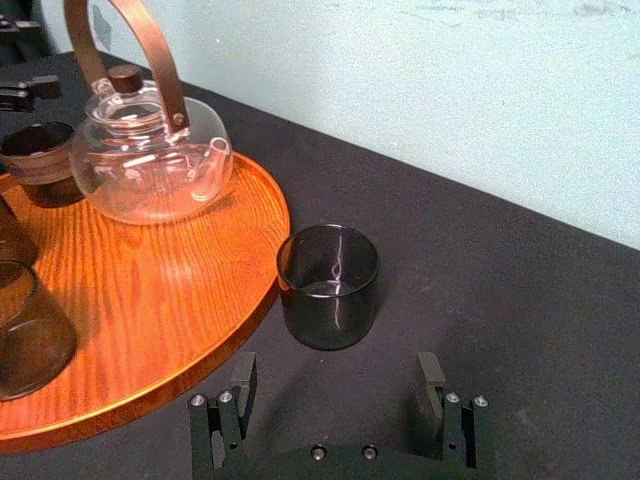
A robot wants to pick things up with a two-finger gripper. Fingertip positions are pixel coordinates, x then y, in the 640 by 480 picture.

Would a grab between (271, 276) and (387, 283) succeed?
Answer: Yes

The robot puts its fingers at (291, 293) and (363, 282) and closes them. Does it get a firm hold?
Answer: No

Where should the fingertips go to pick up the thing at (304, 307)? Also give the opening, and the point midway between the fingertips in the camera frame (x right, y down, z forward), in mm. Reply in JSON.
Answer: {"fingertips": [[263, 289], [392, 288]], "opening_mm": 88, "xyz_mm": [4, 29, 266]}

